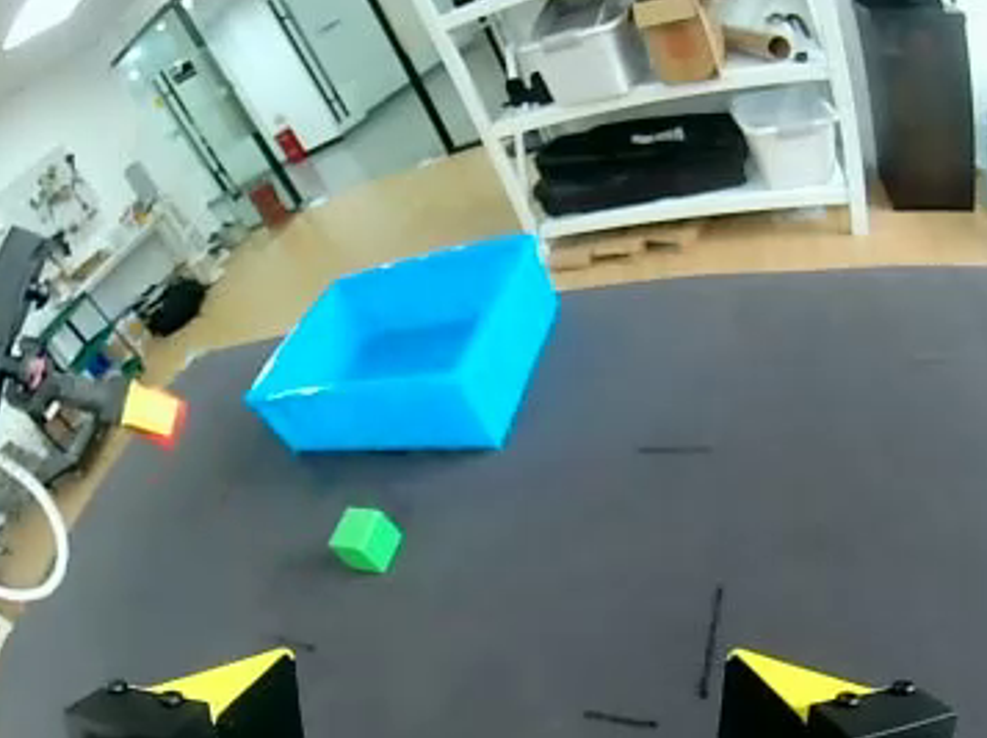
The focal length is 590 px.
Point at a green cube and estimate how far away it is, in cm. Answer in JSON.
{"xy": [366, 543], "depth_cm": 35.7}
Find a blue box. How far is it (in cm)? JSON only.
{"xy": [407, 355], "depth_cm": 53.1}
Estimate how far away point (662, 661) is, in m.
0.264
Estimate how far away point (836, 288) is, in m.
0.381
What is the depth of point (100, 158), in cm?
342.1
